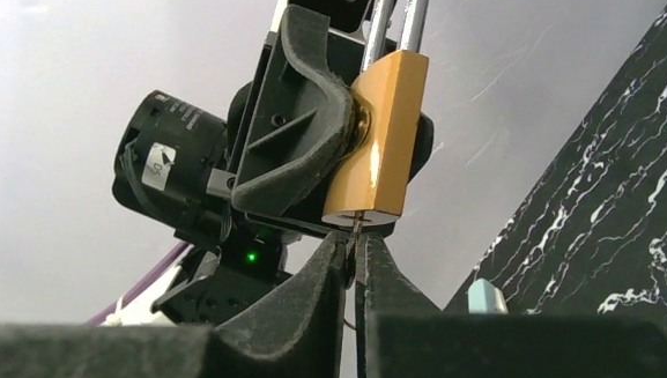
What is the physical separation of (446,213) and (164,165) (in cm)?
53.6

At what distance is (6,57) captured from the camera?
0.641 metres

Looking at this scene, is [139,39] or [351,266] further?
[139,39]

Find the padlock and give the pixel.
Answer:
[378,138]

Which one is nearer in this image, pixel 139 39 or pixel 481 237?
pixel 139 39

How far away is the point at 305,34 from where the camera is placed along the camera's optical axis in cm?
21.9

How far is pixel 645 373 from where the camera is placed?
0.030 m

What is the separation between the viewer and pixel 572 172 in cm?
64.5

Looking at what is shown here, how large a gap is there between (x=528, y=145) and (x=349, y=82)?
579 millimetres

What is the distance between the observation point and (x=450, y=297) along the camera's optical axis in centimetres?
76.6

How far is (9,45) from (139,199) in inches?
18.59

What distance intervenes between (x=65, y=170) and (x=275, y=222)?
0.565 meters

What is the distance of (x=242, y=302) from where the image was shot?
311 millimetres

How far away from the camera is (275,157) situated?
7.95 inches

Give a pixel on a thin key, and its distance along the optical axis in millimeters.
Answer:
(357, 225), 148 millimeters

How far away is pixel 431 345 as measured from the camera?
32 millimetres

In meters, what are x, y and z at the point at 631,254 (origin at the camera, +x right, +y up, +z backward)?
(0.305, -0.067, -0.485)

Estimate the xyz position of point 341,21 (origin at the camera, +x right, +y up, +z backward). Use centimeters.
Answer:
(0.5, 9.1, -27.1)
